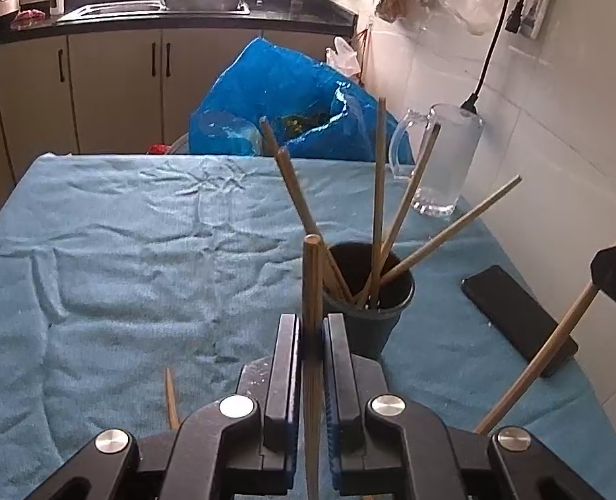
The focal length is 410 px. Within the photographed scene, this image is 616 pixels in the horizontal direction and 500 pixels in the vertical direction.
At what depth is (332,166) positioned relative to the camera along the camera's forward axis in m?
0.643

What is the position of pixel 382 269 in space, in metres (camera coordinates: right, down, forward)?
(0.065, 0.017, 0.348)

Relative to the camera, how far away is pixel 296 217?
530 millimetres

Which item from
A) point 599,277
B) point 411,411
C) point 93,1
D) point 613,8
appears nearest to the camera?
point 411,411

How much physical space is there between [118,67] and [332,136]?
1039mm

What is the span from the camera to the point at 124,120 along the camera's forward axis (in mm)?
1410

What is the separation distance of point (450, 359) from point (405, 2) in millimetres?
979

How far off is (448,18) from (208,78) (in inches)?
36.28

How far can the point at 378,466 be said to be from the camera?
0.227 feet

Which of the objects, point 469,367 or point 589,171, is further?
point 589,171

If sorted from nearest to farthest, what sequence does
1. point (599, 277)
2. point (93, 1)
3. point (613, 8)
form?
point (599, 277) → point (613, 8) → point (93, 1)

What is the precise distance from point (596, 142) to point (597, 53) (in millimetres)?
137

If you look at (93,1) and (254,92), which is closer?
(254,92)

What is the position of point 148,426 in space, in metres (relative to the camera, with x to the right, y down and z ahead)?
(-0.129, 0.145, 0.289)

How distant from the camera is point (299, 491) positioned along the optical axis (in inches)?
10.66

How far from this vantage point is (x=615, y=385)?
44.1 centimetres

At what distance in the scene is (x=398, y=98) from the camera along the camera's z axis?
1084mm

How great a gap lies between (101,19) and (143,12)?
164 mm

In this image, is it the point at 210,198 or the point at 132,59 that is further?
the point at 132,59

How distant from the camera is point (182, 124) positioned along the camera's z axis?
4.844 ft

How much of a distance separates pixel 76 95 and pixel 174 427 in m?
1.457

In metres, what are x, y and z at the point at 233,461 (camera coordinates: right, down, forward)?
(-0.015, 0.042, 0.071)

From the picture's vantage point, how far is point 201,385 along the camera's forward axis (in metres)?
0.329
